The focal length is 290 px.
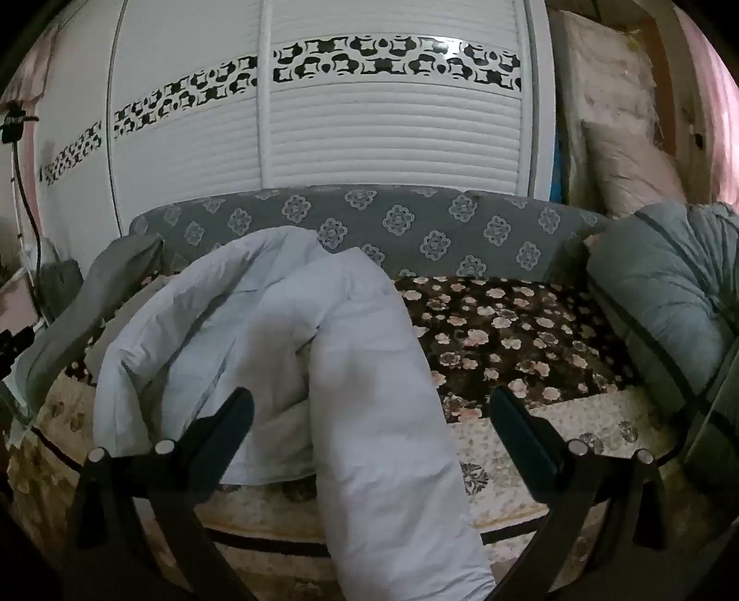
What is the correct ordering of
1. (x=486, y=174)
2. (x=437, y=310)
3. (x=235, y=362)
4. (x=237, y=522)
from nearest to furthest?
(x=237, y=522)
(x=235, y=362)
(x=437, y=310)
(x=486, y=174)

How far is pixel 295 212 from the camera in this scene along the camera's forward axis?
2.423 feet

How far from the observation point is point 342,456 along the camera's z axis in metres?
0.262

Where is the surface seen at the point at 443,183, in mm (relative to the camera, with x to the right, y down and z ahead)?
(260, -425, 908)

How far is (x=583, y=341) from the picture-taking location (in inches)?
19.74

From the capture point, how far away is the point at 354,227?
0.739m

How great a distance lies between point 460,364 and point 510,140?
85.0 centimetres

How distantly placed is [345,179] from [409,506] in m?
0.947

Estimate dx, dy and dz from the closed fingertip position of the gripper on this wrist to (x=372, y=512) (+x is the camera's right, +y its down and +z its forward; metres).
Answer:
(0.002, 0.154, 0.082)

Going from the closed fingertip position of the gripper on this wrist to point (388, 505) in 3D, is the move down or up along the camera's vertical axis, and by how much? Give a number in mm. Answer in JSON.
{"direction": "down", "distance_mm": 152}

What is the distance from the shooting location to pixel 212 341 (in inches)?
14.33

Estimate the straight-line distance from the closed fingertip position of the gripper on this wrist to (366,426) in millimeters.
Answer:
189

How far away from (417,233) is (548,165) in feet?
2.076

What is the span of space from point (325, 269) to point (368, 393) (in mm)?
257

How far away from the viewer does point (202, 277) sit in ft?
1.303

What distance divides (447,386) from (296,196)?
2.020 feet

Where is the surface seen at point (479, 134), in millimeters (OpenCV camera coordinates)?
(386, -597, 809)

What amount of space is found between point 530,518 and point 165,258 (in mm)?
1115

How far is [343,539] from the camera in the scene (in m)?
0.187

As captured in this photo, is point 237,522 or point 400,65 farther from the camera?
point 400,65

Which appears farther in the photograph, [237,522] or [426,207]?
[426,207]

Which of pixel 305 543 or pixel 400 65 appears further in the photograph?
pixel 400 65

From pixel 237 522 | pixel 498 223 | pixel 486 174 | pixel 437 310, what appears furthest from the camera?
pixel 486 174

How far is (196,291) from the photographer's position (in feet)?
1.266

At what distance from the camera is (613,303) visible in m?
0.452

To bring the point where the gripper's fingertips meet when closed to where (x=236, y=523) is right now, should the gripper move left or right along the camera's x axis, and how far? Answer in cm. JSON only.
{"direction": "left", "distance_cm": 15.4}

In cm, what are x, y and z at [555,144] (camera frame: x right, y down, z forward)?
(84.7, -72.8, 93.1)
